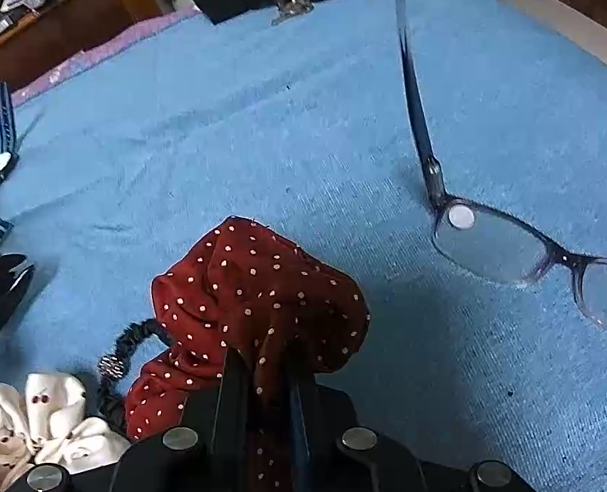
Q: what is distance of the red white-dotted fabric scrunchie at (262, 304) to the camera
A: 12.4 cm
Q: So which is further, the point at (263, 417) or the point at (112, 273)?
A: the point at (112, 273)
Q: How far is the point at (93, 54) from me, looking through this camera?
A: 50.0 cm
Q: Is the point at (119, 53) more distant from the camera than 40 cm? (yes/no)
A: yes
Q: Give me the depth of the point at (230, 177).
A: 26.2 cm
